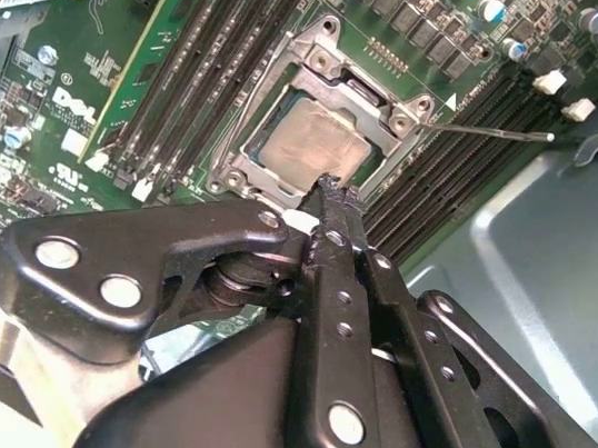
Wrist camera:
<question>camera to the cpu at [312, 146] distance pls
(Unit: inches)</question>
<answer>8.1 in</answer>
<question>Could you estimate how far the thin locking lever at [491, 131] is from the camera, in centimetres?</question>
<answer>20.6 cm</answer>
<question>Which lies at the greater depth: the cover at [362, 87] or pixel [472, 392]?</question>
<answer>The cover at [362, 87]</answer>
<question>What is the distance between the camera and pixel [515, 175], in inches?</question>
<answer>8.8 in</answer>
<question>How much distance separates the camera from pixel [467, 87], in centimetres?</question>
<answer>20.0 cm</answer>
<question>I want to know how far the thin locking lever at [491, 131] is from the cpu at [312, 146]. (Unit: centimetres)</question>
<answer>8.4 cm</answer>
